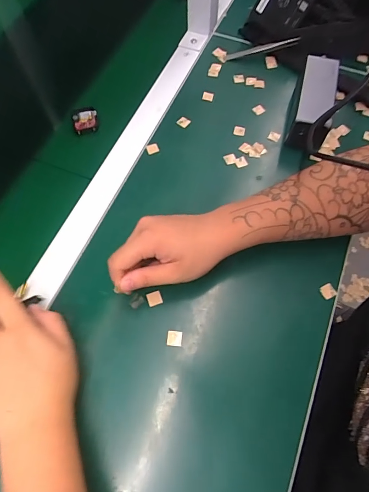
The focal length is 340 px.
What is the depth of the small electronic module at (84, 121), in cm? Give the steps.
Opposite edges: (72, 120), (97, 120)
Actual span ~ 3.8 cm
Span in pixels = 97 - 72 = 25 px
Depth = focal length * actual span / span in pixels = 340 * 3.8 / 25 = 51.7 cm
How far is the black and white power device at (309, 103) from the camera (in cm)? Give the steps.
Opposite edges: (327, 58), (303, 150)
Actual span ~ 13.5 cm
Span in pixels = sqrt((327 - 303)**2 + (150 - 58)**2) = 95 px
Depth = focal length * actual span / span in pixels = 340 * 13.5 / 95 = 48.3 cm
